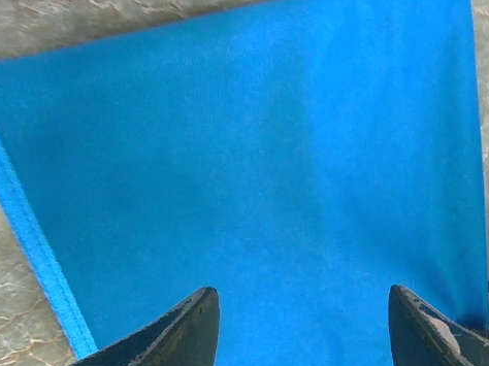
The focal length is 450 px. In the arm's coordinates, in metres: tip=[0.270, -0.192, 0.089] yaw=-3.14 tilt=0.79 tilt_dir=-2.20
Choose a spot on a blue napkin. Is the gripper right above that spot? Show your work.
Blue napkin: pixel (231, 151)
Going straight down, the gripper lands at: (226, 245)
Error right in the picture ≈ 0.004 m
Error up in the picture ≈ 0.043 m
Picture right, in the arm's axes = (cos(yaw), sin(yaw)) = (cos(-3.14), sin(-3.14)) = (-1.000, -0.002)
Picture up, in the arm's axes = (-sin(yaw), cos(yaw)) = (0.002, -1.000)
Move = error right × picture right + error up × picture up = 0.004 × (-1.000, -0.002) + 0.043 × (0.002, -1.000) = (-0.004, -0.043) m
Target = tip + move = (0.270, -0.192) + (-0.004, -0.043) = (0.266, -0.235) m
Length of the move = √((-0.004)² + (-0.043)²) = 0.043 m
Lined up (within 0.02 m)? 0.043 ≥ 0.02, so no
